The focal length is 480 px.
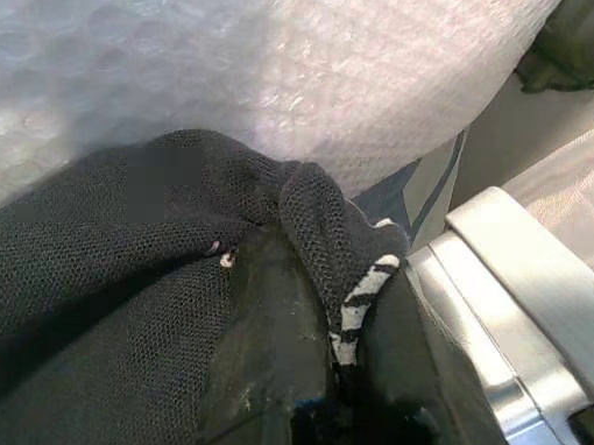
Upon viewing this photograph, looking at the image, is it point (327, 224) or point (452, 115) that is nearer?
point (327, 224)

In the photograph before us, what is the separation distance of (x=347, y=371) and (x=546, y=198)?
368 millimetres

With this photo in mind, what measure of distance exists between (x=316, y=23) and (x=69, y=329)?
93 millimetres

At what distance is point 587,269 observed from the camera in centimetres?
9.0

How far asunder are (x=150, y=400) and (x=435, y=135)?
0.217 meters

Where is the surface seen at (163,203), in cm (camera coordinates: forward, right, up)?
(9.2, -2.6, 0.4)

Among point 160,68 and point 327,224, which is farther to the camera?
point 160,68

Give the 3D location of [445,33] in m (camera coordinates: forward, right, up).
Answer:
(0.172, 0.055, 0.070)

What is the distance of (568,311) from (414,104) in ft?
0.431

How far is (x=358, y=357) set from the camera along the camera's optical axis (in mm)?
62

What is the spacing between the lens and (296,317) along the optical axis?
61mm

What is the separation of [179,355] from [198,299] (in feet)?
0.036

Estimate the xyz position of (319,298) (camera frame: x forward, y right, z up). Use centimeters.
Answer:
(6.5, 0.3, -1.0)

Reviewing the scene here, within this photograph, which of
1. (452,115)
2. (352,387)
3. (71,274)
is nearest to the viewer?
(352,387)

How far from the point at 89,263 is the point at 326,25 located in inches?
3.37

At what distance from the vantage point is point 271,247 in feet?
0.263

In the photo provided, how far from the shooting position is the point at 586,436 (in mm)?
87

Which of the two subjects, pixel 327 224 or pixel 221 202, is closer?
pixel 327 224

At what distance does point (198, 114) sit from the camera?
0.388 ft

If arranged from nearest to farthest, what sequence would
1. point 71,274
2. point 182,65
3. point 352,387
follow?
point 352,387, point 71,274, point 182,65

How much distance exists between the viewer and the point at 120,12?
8.6 cm

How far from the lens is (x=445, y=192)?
368 millimetres

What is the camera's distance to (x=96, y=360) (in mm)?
90
